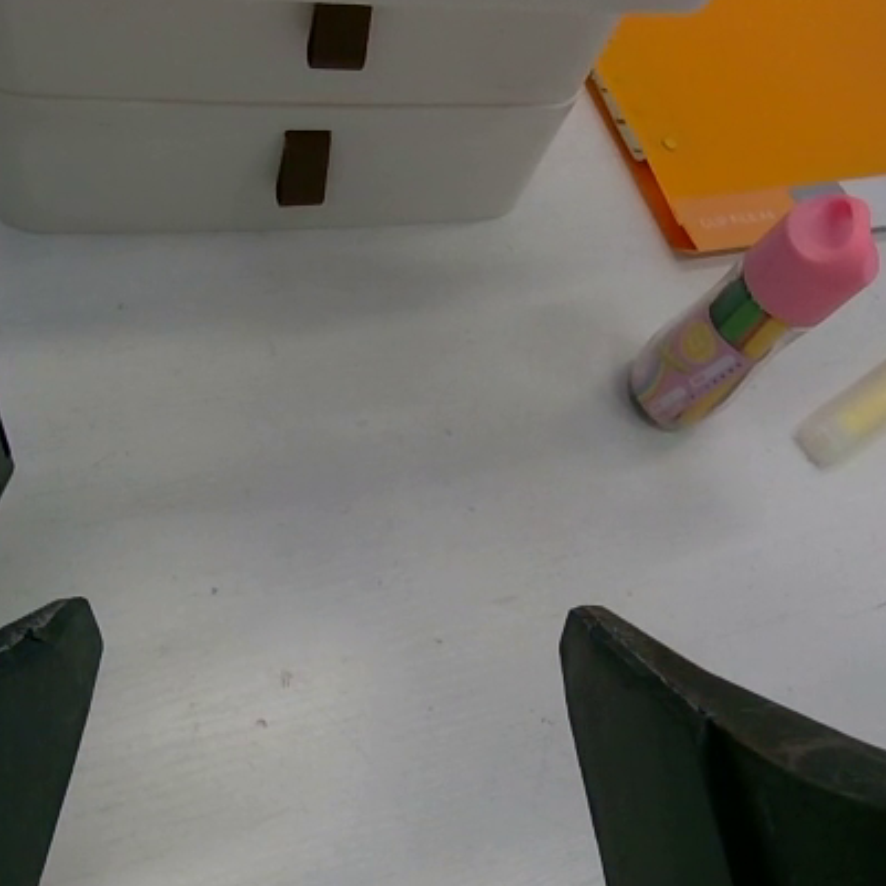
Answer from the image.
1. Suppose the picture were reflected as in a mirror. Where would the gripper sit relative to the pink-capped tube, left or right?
Right
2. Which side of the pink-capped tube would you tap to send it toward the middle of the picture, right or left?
Right
